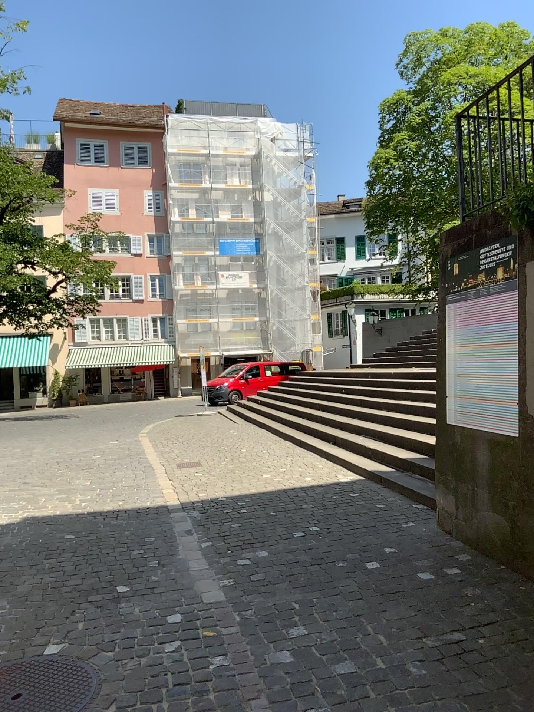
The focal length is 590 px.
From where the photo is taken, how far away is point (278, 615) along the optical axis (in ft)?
10.9

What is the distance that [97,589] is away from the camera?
12.6ft

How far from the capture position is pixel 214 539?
478 cm

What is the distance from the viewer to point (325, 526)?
16.3ft

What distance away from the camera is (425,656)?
2.79 m

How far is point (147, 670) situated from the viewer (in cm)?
280

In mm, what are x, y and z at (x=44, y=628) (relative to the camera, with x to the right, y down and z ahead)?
(-1244, 1528, 3303)

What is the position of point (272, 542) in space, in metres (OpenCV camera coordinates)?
(0.03, 1.47, 4.62)

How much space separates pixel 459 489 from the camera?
4.47m

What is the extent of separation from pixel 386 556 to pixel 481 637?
124 centimetres

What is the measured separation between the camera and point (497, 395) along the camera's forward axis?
13.0 ft

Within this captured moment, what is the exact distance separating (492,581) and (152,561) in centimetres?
232

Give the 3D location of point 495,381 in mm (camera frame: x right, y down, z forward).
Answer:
(1531, 183, 4004)

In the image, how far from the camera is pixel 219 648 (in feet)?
9.81
